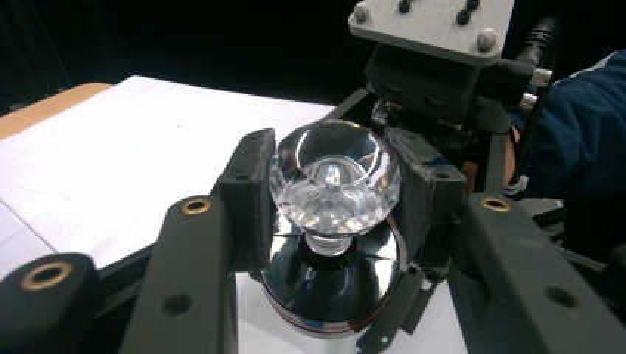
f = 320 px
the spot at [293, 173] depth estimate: 9 cm.
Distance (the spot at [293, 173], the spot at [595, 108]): 29 cm.
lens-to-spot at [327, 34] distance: 74 cm.
